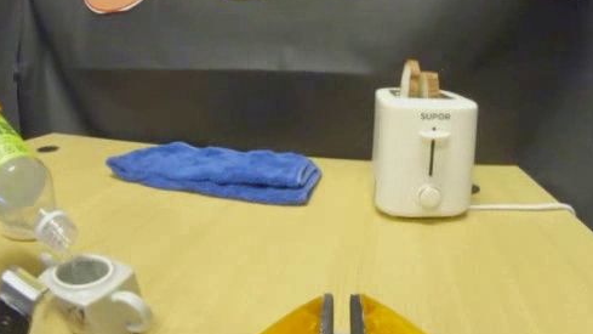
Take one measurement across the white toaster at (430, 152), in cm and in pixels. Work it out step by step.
Real size: about 12.8 cm
Edge pixels: (372, 150), (473, 155)
Size in pixels = sqrt((473 - 372)^2 + (155 - 150)^2) = 101 px
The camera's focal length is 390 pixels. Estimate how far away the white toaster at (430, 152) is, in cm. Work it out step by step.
Depth = focal length * real size / size in pixels = 390 * 12.8 / 101 = 49.4 cm
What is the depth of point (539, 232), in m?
0.419
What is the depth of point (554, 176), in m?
0.648
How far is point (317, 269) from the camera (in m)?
0.355
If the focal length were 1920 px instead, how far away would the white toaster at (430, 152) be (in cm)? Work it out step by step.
Depth = focal length * real size / size in pixels = 1920 * 12.8 / 101 = 243.3 cm
